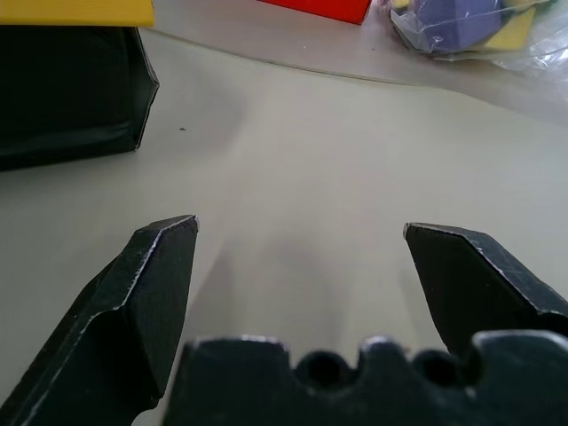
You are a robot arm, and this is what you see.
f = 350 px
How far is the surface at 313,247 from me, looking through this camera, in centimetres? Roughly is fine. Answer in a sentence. The distance between the lens and the surface at 313,247 is 13 cm.
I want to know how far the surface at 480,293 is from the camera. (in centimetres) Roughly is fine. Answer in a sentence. The estimated depth of the surface at 480,293 from the camera is 7 cm.
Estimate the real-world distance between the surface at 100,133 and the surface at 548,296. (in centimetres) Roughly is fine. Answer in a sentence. The distance from the surface at 100,133 to the surface at 548,296 is 14 cm.
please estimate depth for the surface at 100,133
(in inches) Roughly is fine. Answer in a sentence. Looking through the camera, the surface at 100,133 is about 5 in away.
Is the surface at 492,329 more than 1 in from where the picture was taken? Yes
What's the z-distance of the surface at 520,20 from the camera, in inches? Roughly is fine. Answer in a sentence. The z-distance from the camera to the surface at 520,20 is 10 in.
